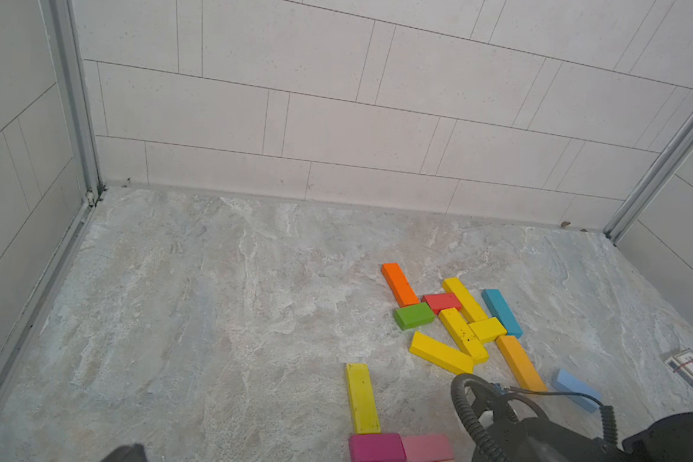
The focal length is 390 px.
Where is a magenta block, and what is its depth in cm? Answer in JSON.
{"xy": [375, 448], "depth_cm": 43.4}
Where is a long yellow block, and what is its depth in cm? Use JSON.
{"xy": [474, 313], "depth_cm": 62.1}
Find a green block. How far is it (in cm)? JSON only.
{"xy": [411, 316], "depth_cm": 58.3}
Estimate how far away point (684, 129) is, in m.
0.81
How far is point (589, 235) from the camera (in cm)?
88.6
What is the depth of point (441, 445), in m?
0.45
